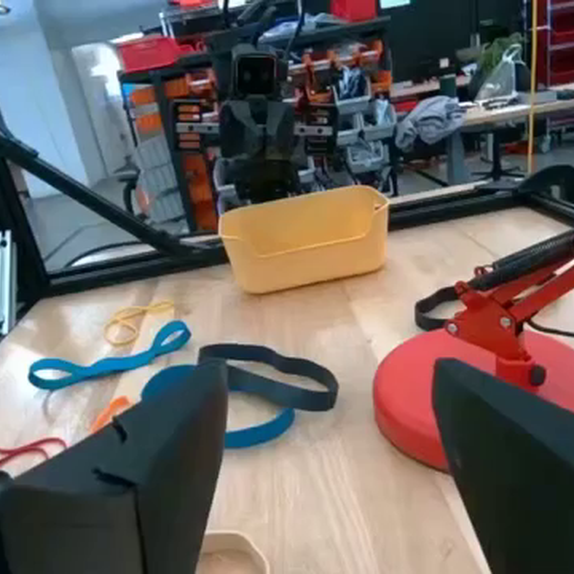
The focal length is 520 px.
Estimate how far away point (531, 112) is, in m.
2.01
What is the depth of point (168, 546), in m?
0.07
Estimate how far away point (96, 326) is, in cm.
62.4
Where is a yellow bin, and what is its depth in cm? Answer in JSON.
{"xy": [295, 225], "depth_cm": 69.8}
